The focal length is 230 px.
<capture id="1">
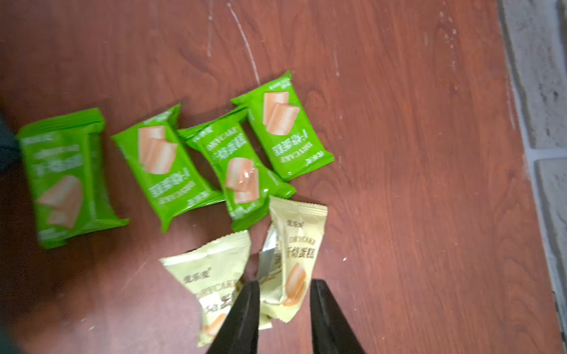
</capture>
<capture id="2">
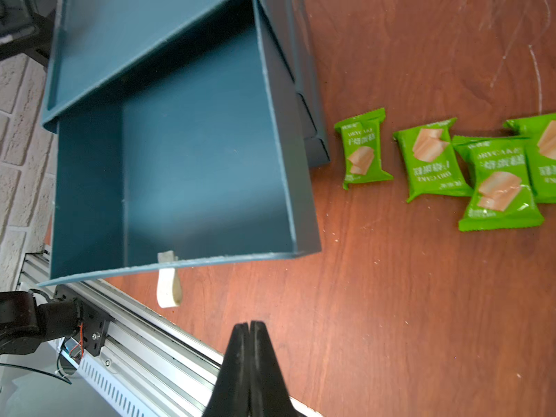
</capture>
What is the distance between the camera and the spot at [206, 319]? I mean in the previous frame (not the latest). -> 141 mm.
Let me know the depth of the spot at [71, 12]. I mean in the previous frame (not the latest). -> 162 mm.
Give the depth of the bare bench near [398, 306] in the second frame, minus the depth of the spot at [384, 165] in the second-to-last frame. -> 60 mm.
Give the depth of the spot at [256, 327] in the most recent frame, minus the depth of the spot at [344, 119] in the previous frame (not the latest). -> -101 mm.
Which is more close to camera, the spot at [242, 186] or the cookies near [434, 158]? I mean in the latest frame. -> The spot at [242, 186].
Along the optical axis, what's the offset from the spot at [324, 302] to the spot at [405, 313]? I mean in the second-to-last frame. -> 111 mm.
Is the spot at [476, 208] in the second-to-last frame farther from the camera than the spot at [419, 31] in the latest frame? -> No.
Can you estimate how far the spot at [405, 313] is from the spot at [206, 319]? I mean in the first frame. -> 164 mm.
